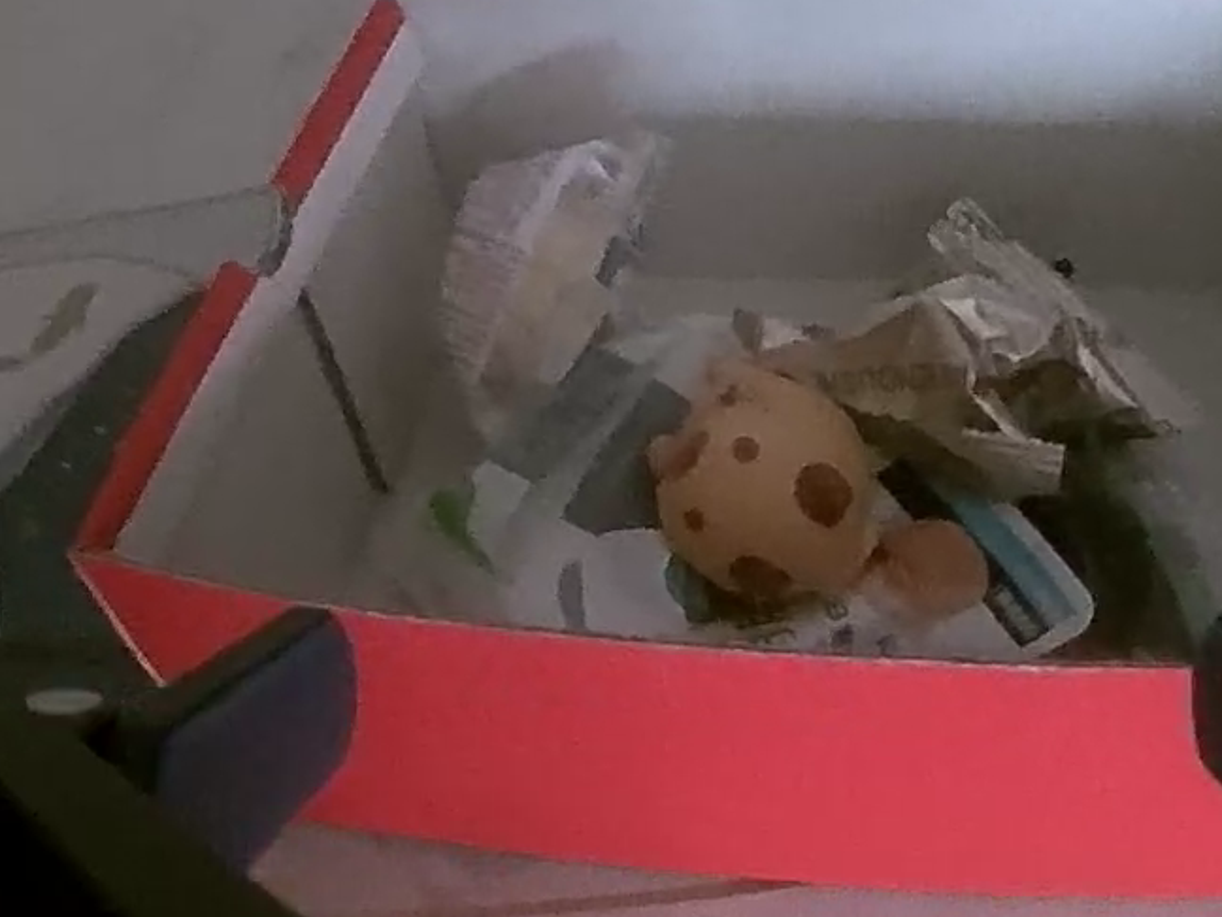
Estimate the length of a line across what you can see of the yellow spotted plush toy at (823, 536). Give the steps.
True size ≈ 7.1 cm
Endpoints: (686, 423), (923, 620)
Apparent size = sqrt((923 - 686)^2 + (620 - 423)^2) = 308 px
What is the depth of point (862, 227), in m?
0.435
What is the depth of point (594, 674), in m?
0.237
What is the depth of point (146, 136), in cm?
55.1
